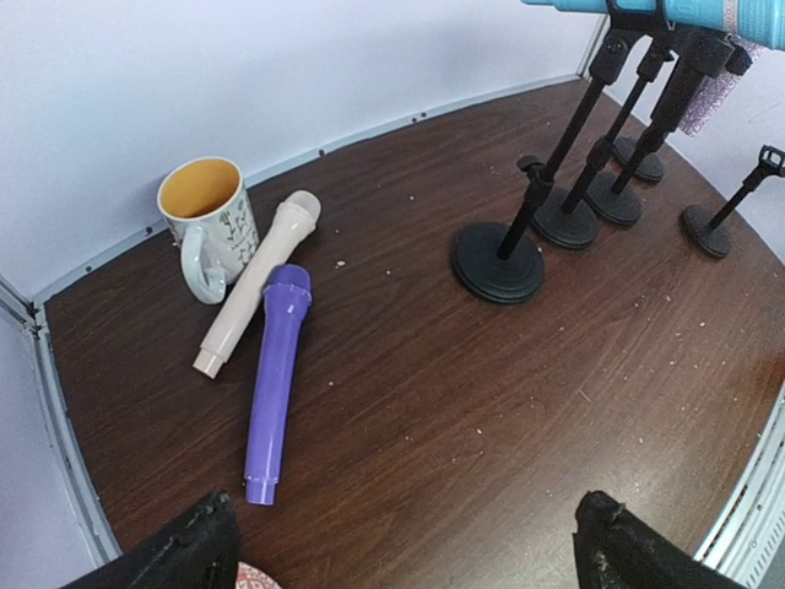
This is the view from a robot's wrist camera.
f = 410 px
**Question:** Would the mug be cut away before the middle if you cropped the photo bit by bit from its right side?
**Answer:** no

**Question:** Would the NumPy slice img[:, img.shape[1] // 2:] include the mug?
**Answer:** no

